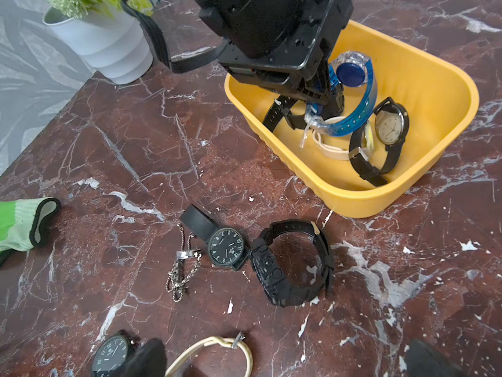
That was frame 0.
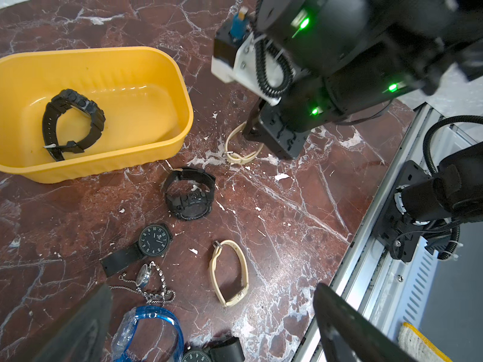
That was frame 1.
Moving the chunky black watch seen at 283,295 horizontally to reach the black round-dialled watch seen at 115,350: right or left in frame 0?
Left
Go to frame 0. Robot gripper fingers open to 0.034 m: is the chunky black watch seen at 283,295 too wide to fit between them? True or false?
True
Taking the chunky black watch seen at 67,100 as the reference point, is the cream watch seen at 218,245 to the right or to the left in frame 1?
Right
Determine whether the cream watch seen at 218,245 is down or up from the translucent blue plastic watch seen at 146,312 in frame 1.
Up
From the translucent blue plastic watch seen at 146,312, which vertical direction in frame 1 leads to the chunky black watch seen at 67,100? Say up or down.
Up
